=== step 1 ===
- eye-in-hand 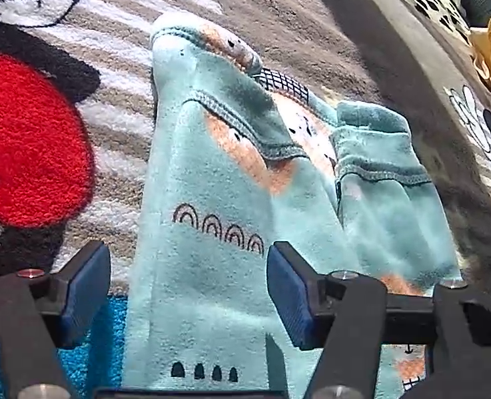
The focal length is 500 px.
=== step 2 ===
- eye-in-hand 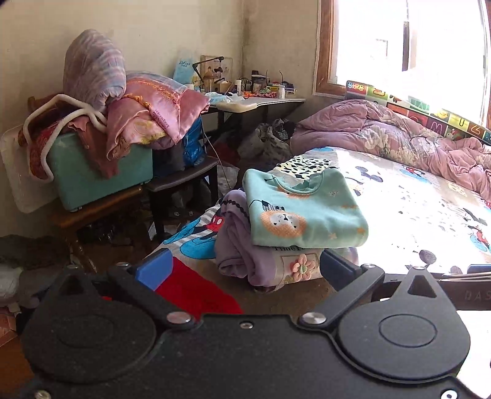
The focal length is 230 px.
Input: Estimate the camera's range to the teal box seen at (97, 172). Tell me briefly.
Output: It's about 70.4cm away.
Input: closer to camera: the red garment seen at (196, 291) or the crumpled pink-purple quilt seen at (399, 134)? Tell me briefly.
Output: It's the red garment.
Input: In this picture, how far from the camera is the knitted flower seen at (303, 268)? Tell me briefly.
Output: 31.8cm or so.
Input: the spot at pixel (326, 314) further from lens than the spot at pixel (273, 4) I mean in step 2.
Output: no
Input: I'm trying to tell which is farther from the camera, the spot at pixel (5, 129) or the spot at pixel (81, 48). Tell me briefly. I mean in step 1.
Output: The spot at pixel (81, 48) sits farther back.
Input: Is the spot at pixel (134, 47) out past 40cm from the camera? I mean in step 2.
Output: yes
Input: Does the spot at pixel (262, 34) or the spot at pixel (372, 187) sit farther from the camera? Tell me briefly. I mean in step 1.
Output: The spot at pixel (262, 34), by depth.
